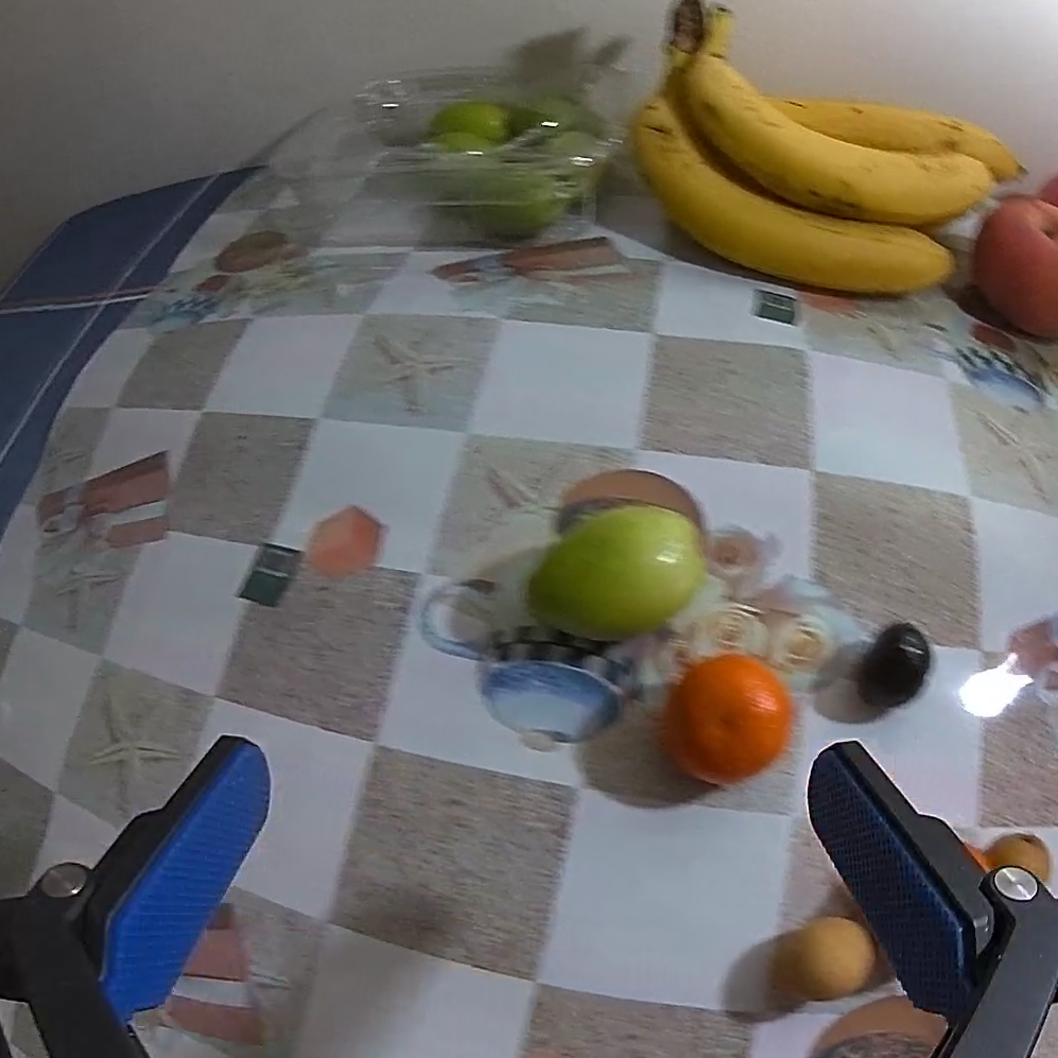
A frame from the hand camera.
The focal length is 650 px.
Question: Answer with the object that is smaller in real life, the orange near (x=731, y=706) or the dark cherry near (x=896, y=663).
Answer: The dark cherry

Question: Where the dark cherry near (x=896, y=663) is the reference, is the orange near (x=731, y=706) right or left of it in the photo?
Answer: Left

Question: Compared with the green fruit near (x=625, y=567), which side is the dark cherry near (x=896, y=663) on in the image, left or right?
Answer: Right

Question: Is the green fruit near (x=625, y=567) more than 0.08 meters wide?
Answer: No

